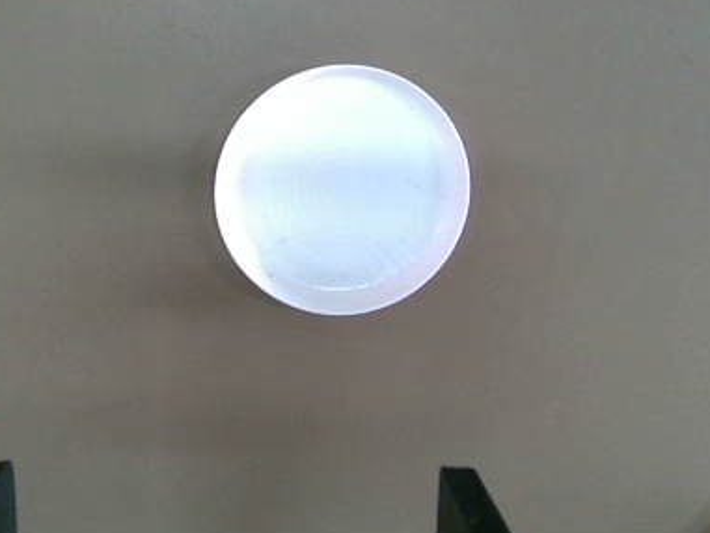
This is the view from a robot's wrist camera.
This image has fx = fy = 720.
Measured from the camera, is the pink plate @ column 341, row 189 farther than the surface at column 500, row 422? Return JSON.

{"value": false}

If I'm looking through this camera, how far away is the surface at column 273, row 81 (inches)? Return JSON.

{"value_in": 20.0}

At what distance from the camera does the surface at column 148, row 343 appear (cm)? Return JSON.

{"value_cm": 55.5}

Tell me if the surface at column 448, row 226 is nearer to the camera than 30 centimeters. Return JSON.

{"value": false}

